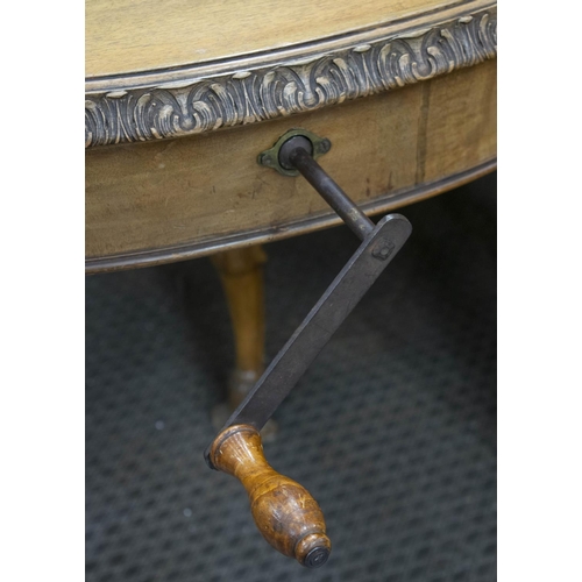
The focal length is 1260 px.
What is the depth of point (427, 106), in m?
1.10
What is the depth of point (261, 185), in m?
1.09
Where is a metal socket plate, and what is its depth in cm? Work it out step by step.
Location: (292, 133)
Endpoints: (257, 162), (326, 137)
Apparent size = sqrt((326 - 257)**2 + (162 - 137)**2) = 73 px
Actual size ~ 6.2 cm
Distance from the camera = focal length * actual size / apparent size = 1260 * 6.2 / 73 = 107.0 cm
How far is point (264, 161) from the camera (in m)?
1.07
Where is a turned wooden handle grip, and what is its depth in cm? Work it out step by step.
Location: (272, 497)
Endpoints: (222, 431), (323, 563)
Apparent size = sqrt((323 - 222)**2 + (563 - 431)**2) = 166 px
Actual size ~ 12.1 cm
Distance from the camera = focal length * actual size / apparent size = 1260 * 12.1 / 166 = 91.8 cm
